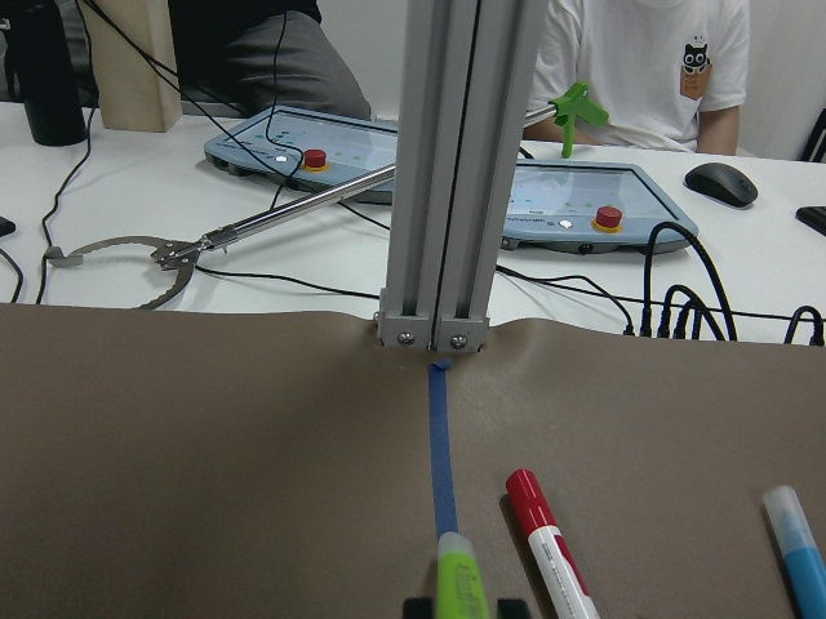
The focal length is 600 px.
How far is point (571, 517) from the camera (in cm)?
28.4
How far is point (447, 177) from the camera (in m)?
0.31
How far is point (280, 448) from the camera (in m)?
0.30
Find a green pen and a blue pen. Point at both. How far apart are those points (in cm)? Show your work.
Green pen: at (460, 592), depth ≈ 18.4 cm
Blue pen: at (798, 548), depth ≈ 26.9 cm
Offset in the image plane ≈ 16.2 cm
Depth offset = 26.9 − 18.4 = 8.5 cm
Distance = √(offset in the image plane² + depth offset²) = √(16.2² + 8.5²) = 18.3 cm
